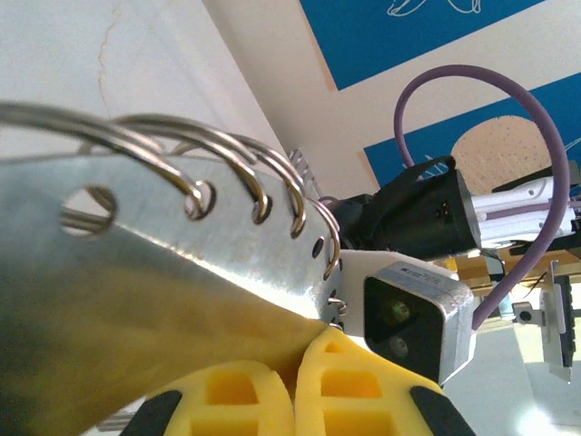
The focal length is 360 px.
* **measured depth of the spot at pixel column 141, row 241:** 6.2 cm
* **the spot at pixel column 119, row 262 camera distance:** 6.0 cm
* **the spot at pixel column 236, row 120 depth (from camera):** 56.0 cm
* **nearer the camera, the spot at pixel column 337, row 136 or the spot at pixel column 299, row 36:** the spot at pixel column 299, row 36
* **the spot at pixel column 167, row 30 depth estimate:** 46.6 cm
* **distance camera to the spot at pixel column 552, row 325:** 67.2 cm
